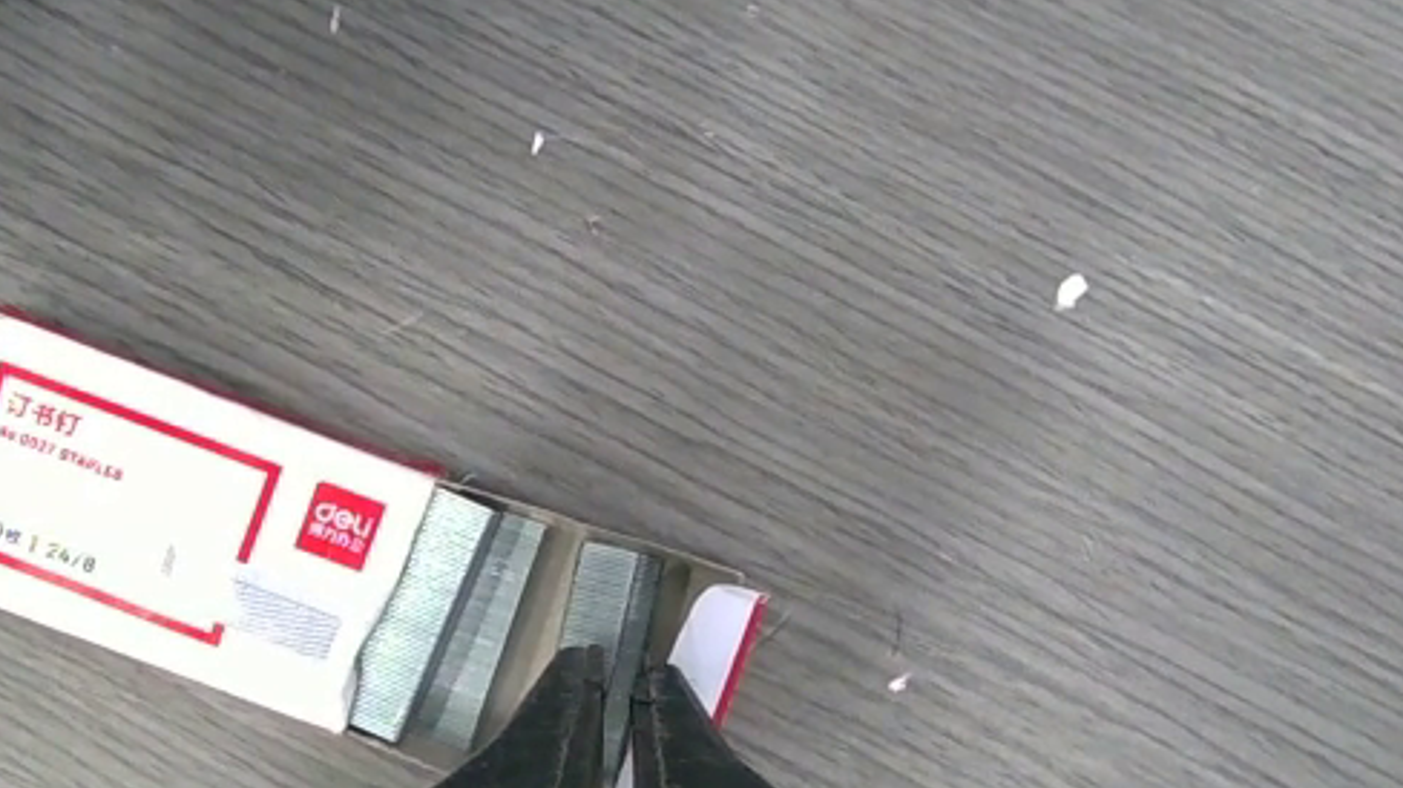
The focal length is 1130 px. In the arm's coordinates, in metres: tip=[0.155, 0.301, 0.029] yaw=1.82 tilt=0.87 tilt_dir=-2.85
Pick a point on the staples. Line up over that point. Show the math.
Staples: at (452, 616)
Going straight down, the gripper lands at: (617, 678)
Offset right in the picture ~ -0.023 m
Offset up in the picture ~ 0.008 m
Picture right, in the arm's axes = (cos(yaw), sin(yaw)) = (cos(1.82), sin(1.82)) = (-0.247, 0.969)
Picture up, in the arm's axes = (-sin(yaw), cos(yaw)) = (-0.969, -0.247)
Move = offset right * picture right + offset up * picture up = -0.023 * (-0.247, 0.969) + 0.008 * (-0.969, -0.247) = (-0.002, -0.024) m
Goal = tip + move = (0.155, 0.301) + (-0.002, -0.024) = (0.153, 0.277) m
Length of the move = sqrt((-0.002)**2 + (-0.024)**2) = 0.024 m
Lined up to begin with (within 0.02 m)? 0.024 >= 0.02, so no
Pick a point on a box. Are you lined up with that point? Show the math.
Box: at (145, 501)
Going straight down, the gripper lands at: (617, 678)
Offset right in the picture ~ -0.064 m
Offset up in the picture ~ 0.024 m
Picture right, in the arm's axes = (cos(yaw), sin(yaw)) = (cos(1.82), sin(1.82)) = (-0.247, 0.969)
Picture up, in the arm's axes = (-sin(yaw), cos(yaw)) = (-0.969, -0.247)
Move = offset right * picture right + offset up * picture up = -0.064 * (-0.247, 0.969) + 0.024 * (-0.969, -0.247) = (-0.007, -0.068) m
Goal = tip + move = (0.155, 0.301) + (-0.007, -0.068) = (0.148, 0.233) m
Length of the move = sqrt((-0.007)**2 + (-0.068)**2) = 0.068 m
Lined up (within 0.02 m)? 0.068 >= 0.02, so no
